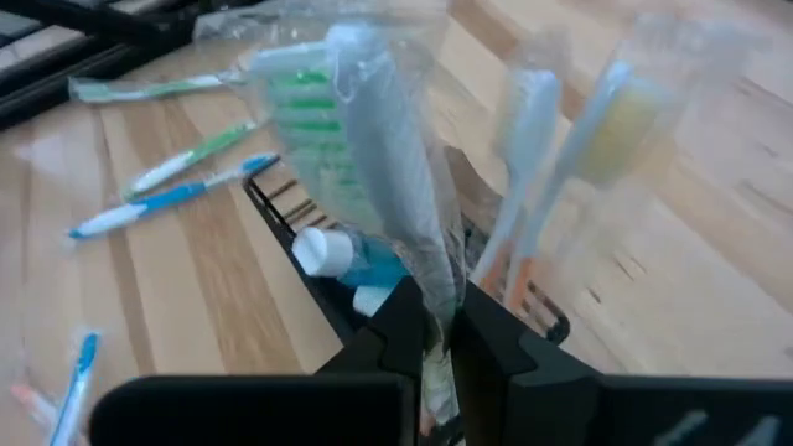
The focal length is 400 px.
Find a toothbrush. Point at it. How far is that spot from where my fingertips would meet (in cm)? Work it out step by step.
Where the fingertips would meet: at (435, 293), depth ~ 10.9 cm
Toothbrush: at (232, 135), depth ~ 36.0 cm
Ahead = object depth - fingertip depth = 36.0 - 10.9 = 25.1 cm
Right of the fingertips ~ -15.8 cm
Down from the fingertips ~ -9.8 cm
Distance = sqrt(ahead**2 + right**2 + down**2) = sqrt(25.1**2 + (-15.8)**2 + (-9.8)**2) = 31.2 cm
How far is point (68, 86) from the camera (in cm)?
41.8
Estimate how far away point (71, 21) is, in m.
0.380
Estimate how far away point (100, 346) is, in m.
0.284
